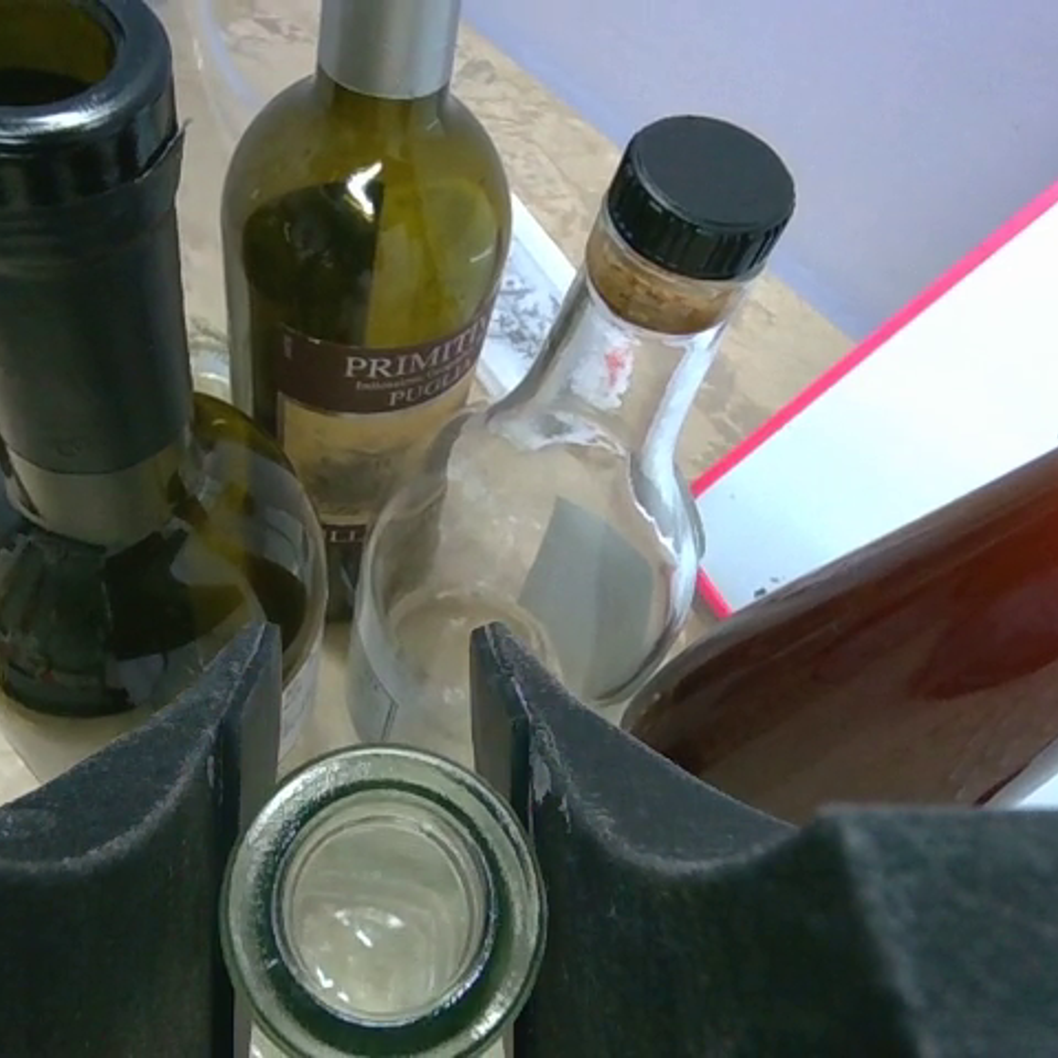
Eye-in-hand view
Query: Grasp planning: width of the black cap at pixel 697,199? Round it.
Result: 1 inch
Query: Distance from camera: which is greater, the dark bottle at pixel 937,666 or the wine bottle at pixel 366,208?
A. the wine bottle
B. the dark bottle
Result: A.
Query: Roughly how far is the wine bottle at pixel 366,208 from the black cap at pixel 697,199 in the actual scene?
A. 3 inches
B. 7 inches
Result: A.
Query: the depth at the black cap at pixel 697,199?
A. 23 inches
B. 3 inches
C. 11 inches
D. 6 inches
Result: D.
